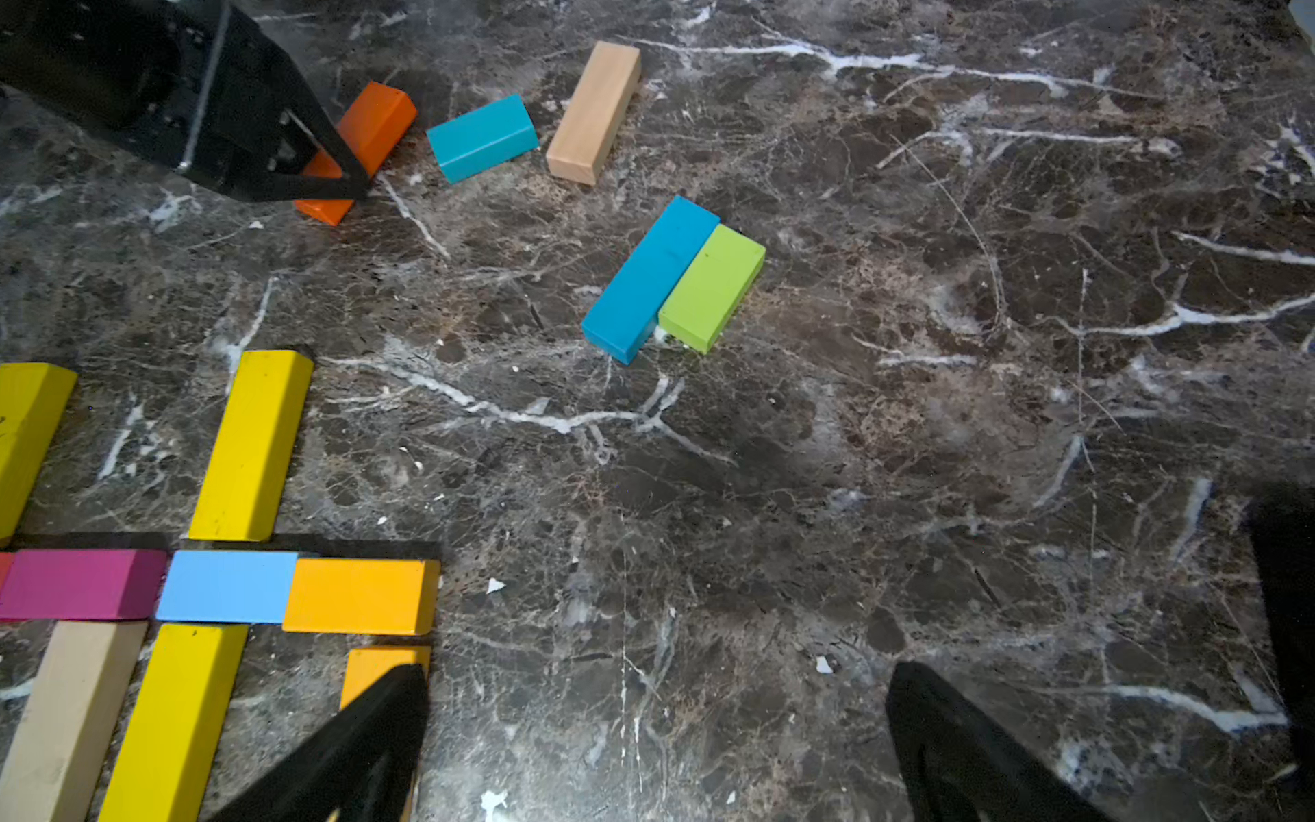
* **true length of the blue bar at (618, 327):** 93 mm
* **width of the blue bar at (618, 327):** 29 mm
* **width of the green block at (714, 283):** 32 mm
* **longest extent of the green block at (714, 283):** 63 mm
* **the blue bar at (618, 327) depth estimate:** 235 mm
